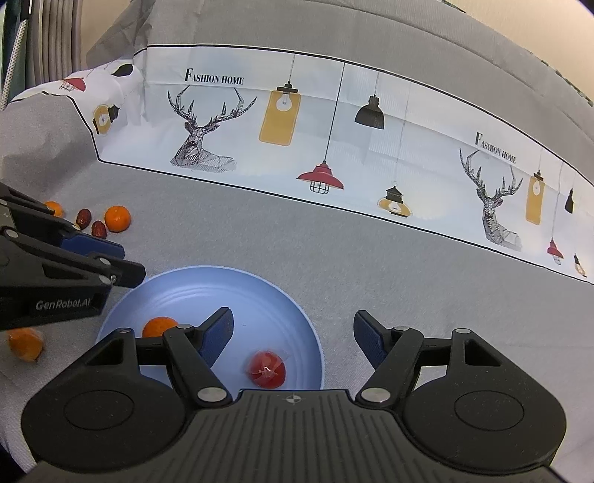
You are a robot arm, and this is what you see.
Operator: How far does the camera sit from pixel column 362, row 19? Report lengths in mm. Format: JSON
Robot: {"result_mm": 396}
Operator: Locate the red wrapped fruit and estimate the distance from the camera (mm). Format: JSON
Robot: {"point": [267, 370], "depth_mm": 206}
